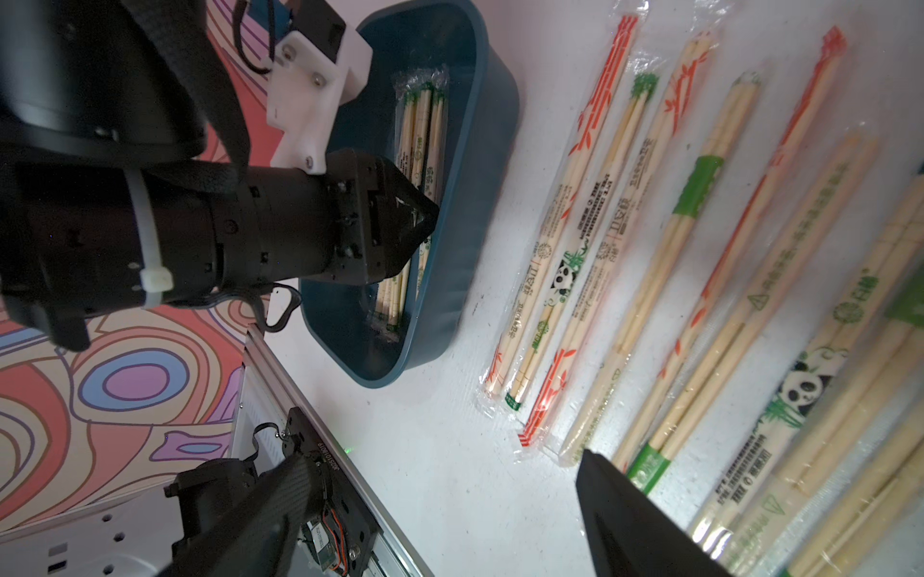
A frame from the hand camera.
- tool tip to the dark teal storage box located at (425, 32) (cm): 25.2
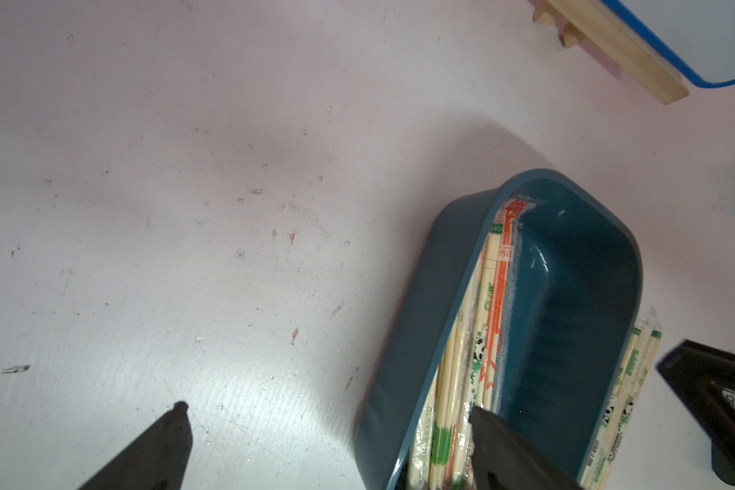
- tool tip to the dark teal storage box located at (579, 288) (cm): 26.9
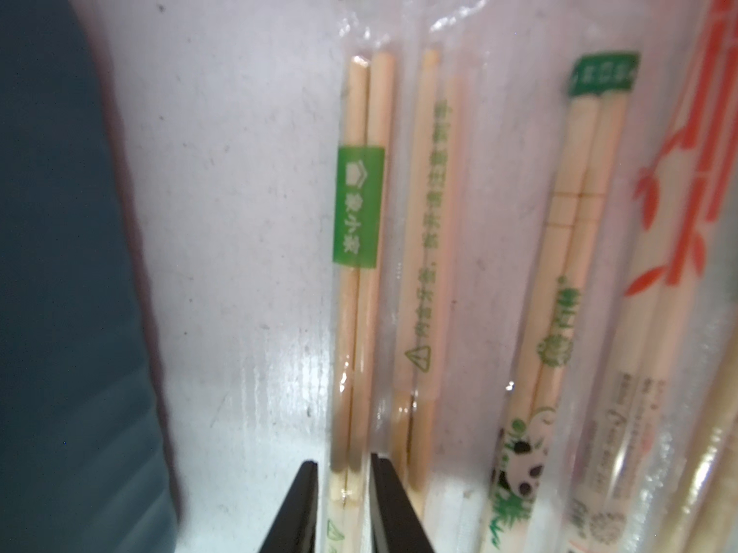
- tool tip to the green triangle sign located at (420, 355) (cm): 4.0
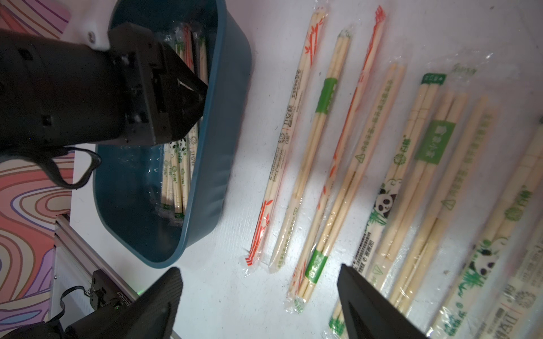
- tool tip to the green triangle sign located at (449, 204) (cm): 13.4
